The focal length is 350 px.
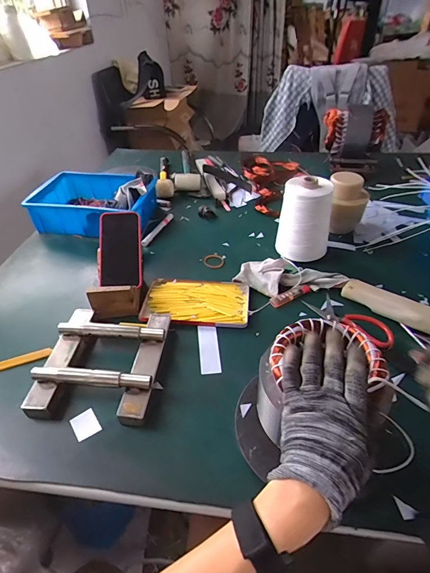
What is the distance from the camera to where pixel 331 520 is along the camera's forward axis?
287mm

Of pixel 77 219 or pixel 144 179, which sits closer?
pixel 77 219

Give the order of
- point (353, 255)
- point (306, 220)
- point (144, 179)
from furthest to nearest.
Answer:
point (144, 179)
point (353, 255)
point (306, 220)

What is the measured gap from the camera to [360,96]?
148.1 centimetres

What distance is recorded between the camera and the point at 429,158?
0.96 meters

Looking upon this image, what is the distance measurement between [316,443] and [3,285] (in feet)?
2.18

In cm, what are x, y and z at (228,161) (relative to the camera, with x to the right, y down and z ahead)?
(4.7, -42.7, 119.5)

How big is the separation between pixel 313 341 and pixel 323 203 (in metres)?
0.40

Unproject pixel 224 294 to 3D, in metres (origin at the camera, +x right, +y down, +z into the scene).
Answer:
(0.019, 0.015, 0.685)

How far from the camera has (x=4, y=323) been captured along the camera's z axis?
637 millimetres

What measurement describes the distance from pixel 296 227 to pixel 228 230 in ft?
0.64

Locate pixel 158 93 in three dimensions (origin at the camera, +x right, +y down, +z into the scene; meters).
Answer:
(-0.282, -0.970, 1.757)

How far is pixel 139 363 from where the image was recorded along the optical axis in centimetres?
56.1

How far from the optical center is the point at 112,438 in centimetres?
47.6

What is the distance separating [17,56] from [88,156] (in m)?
0.52

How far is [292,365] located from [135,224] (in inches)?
17.98

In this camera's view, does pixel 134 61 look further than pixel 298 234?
Yes

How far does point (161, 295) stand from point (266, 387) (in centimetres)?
32.4

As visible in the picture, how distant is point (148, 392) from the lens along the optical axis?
501mm

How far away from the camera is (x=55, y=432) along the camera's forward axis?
488mm

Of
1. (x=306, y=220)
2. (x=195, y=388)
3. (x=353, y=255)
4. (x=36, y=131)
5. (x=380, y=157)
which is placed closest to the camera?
(x=195, y=388)

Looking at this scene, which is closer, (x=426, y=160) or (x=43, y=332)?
(x=43, y=332)

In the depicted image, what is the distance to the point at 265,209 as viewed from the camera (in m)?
0.92
